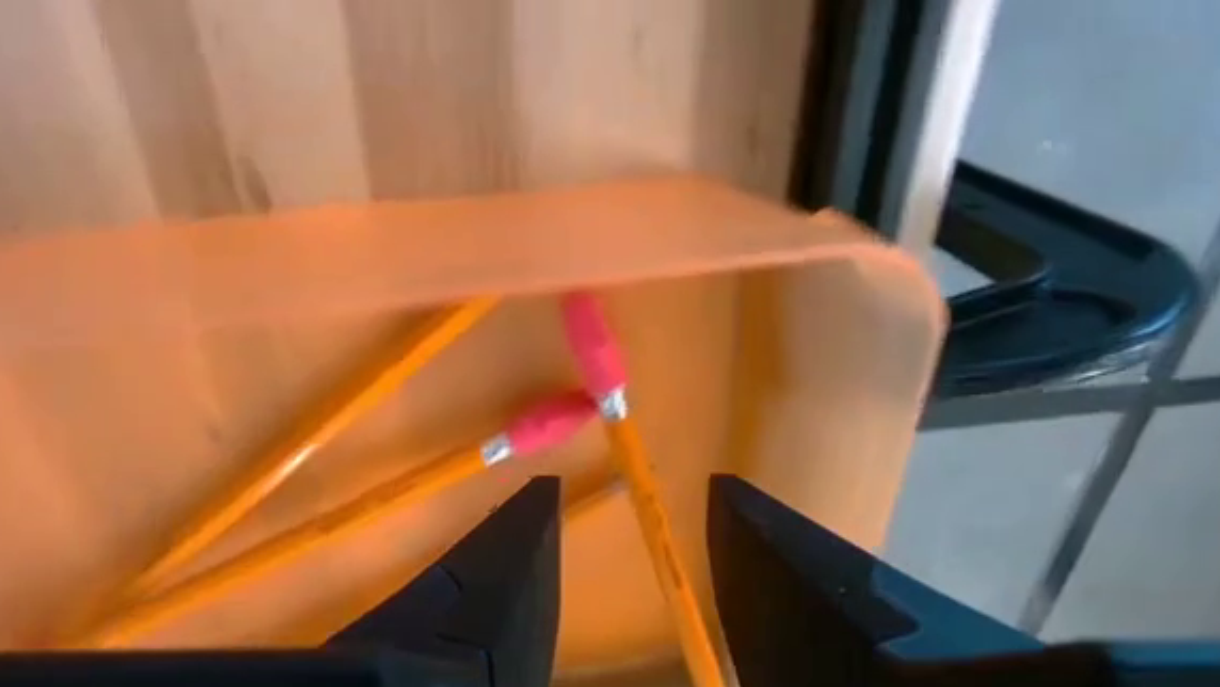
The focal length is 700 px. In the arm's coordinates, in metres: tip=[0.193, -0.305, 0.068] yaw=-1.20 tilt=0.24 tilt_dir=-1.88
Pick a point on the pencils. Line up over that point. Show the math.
Pencils: pixel (395, 491)
Spot straight below the gripper: (566, 316)
Offset right in the picture ~ -0.048 m
Offset up in the picture ~ -0.048 m
Picture right, in the arm's axes = (cos(yaw), sin(yaw)) = (cos(-1.20), sin(-1.20)) = (0.362, -0.932)
Picture up, in the arm's axes = (-sin(yaw), cos(yaw)) = (0.932, 0.362)
Move = offset right * picture right + offset up * picture up = -0.048 * (0.362, -0.932) + (-0.048) * (0.932, 0.362) = (-0.062, 0.027) m
New position = tip + move = (0.193, -0.305) + (-0.062, 0.027) = (0.131, -0.278) m
Distance to move = sqrt((-0.062)**2 + 0.027**2) = 0.068 m
Lined up to begin with (within 0.02 m)? 0.068 >= 0.02, so no
